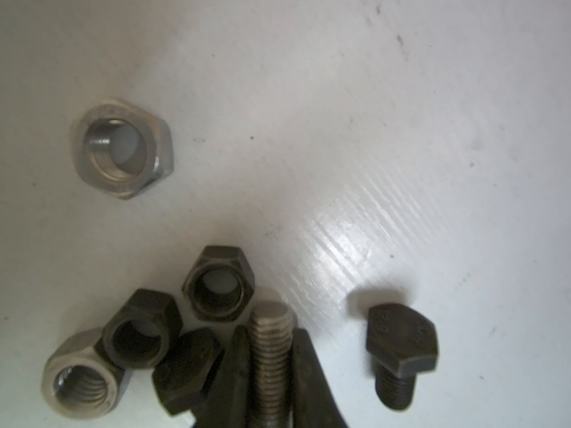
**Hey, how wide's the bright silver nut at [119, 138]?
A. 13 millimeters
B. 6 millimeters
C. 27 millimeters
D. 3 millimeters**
C. 27 millimeters

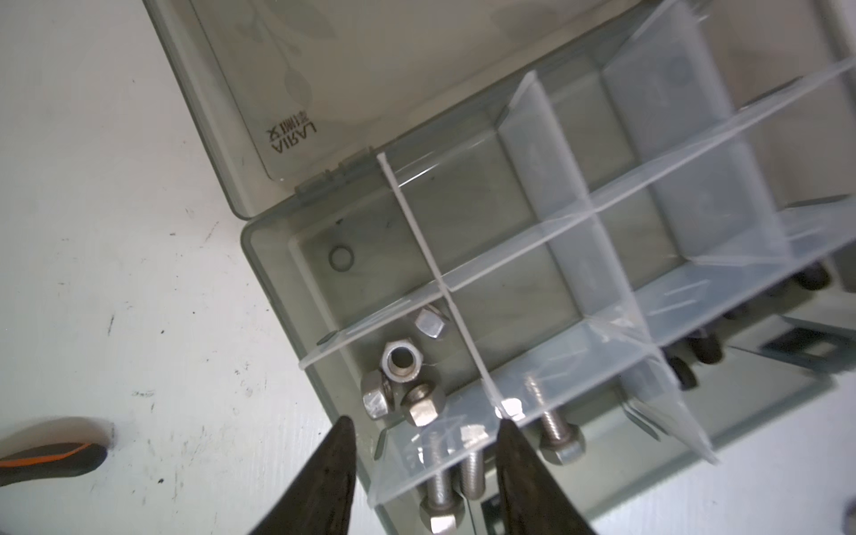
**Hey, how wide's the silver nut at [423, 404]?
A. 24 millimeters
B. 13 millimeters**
A. 24 millimeters

